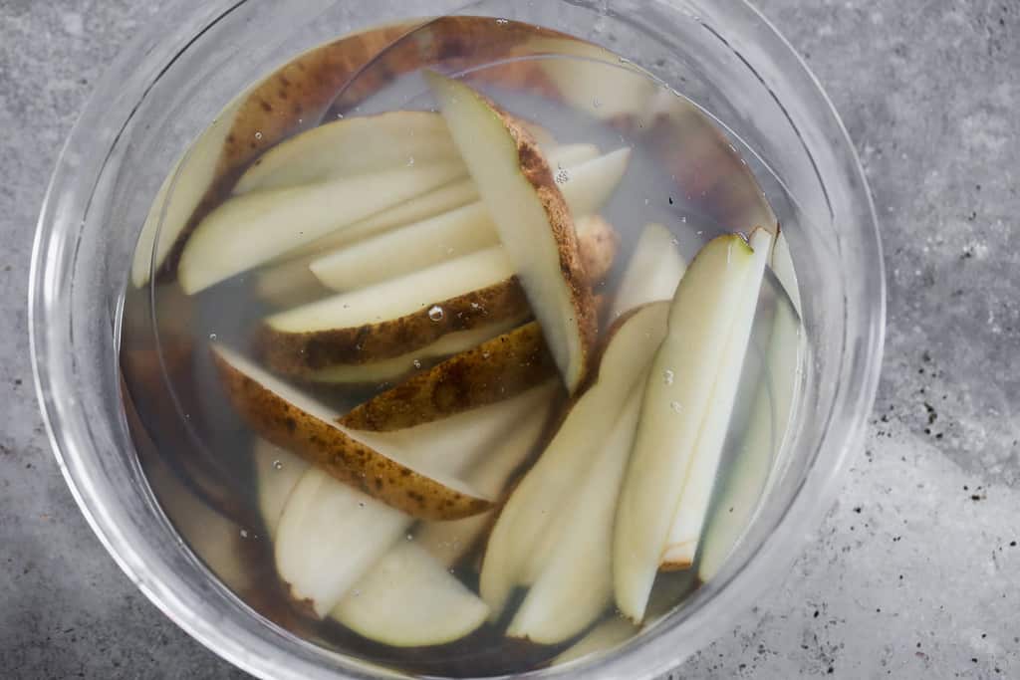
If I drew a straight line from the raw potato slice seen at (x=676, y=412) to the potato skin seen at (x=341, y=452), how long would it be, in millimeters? 86
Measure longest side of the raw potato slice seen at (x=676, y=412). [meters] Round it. 0.10
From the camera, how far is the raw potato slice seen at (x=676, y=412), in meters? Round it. 0.40
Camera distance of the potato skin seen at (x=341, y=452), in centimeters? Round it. 39
